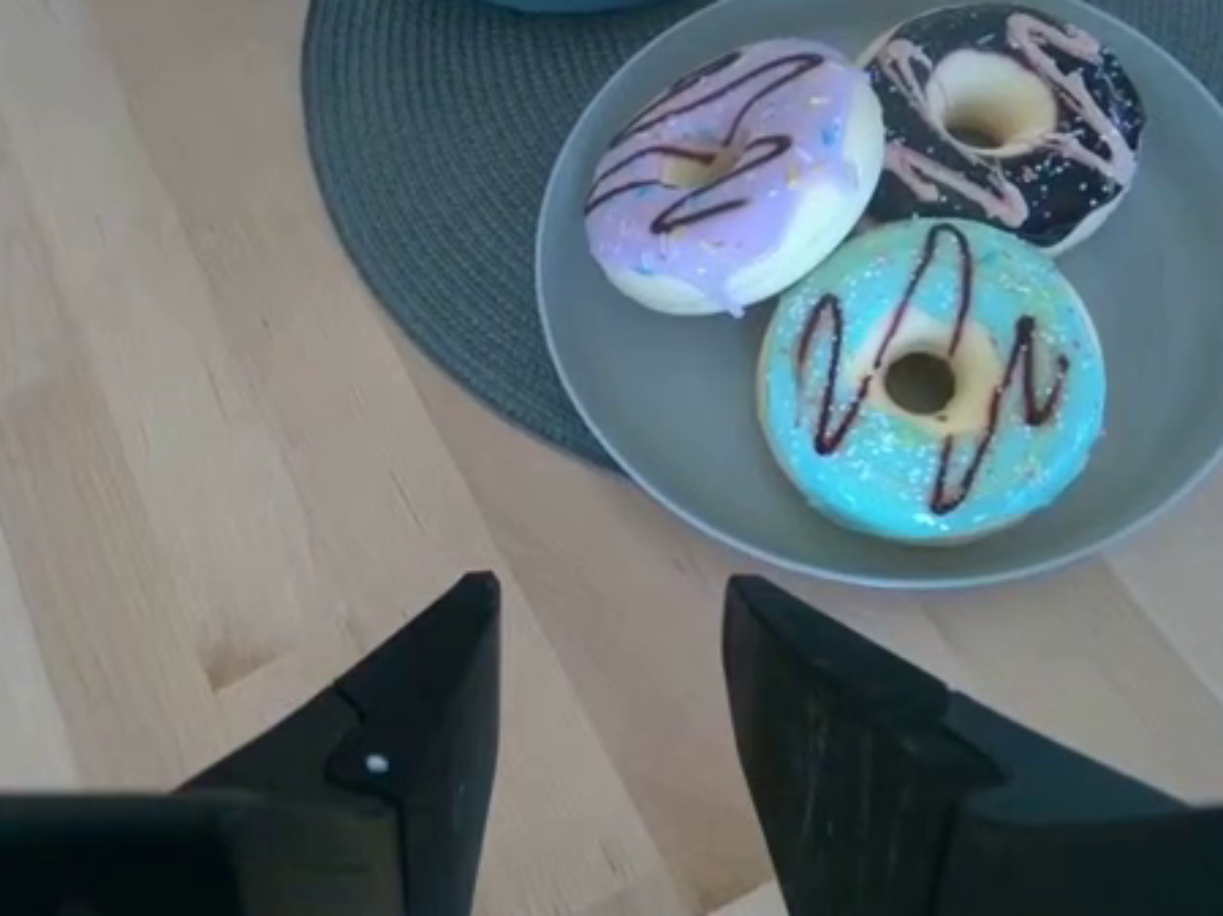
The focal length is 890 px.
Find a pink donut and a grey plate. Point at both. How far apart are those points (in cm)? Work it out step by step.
Pink donut: at (737, 172), depth ≈ 22.3 cm
Grey plate: at (1178, 267), depth ≈ 24.2 cm
Offset across the image ≈ 12.7 cm
Depth offset = 24.2 - 22.3 = 1.9 cm
Straight-line distance = √(offset across the image² + depth offset²) = √(12.7² + 1.9²) = 12.8 cm
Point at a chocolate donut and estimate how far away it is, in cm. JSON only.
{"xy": [1009, 99], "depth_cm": 24.5}
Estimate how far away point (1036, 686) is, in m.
0.225
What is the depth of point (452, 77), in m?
0.316
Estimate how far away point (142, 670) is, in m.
0.267
